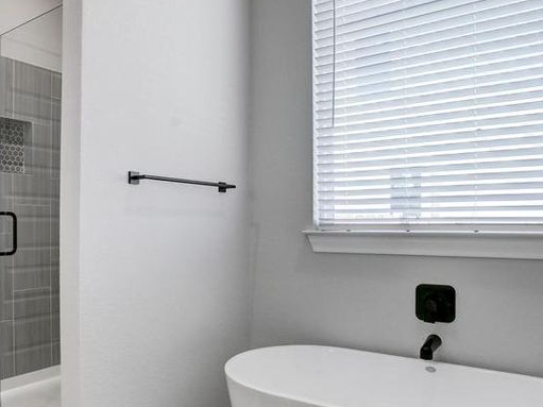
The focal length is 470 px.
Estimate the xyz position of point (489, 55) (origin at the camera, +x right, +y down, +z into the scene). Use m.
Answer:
(0.87, -0.59, 2.01)

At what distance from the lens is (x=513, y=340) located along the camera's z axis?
188cm

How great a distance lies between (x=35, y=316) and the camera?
211 centimetres

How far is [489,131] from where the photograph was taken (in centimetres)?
199

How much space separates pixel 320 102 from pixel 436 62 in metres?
0.54

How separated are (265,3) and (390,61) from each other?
785 millimetres

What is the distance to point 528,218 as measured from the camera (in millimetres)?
1892

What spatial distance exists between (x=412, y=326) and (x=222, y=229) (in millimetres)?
998

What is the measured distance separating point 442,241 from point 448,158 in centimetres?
35

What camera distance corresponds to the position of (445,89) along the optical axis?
2.09 m

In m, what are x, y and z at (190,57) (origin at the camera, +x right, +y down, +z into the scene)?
(-0.38, -0.66, 2.19)

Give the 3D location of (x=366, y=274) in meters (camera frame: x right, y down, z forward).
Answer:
(0.43, 0.33, 2.19)

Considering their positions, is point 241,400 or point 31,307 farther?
point 31,307

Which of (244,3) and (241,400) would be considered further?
(244,3)

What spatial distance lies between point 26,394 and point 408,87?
7.51ft

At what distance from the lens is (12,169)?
2.17m

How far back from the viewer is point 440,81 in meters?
2.10

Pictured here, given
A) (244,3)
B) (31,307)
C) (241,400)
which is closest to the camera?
(241,400)

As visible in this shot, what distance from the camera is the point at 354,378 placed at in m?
2.00

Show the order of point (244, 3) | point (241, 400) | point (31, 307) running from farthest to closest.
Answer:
1. point (244, 3)
2. point (31, 307)
3. point (241, 400)

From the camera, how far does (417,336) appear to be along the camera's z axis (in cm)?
205

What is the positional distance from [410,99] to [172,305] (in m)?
1.39
